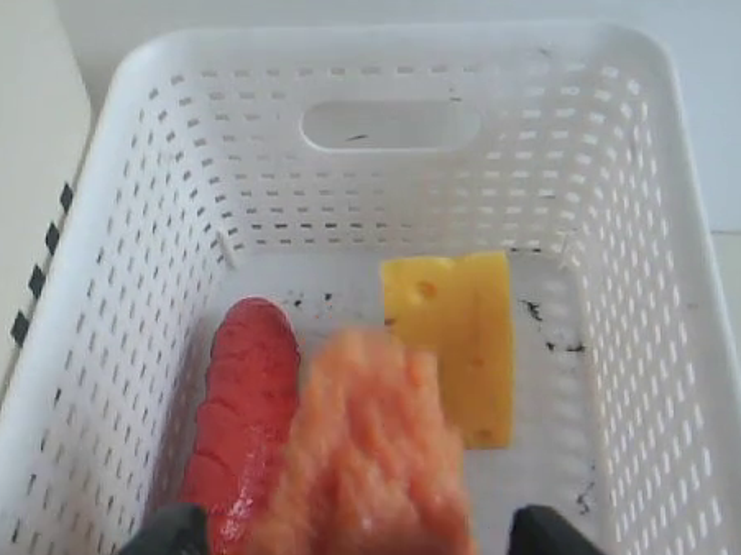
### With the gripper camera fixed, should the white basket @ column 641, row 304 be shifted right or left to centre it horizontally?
left

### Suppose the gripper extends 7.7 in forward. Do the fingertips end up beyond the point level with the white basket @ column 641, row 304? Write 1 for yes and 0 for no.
1

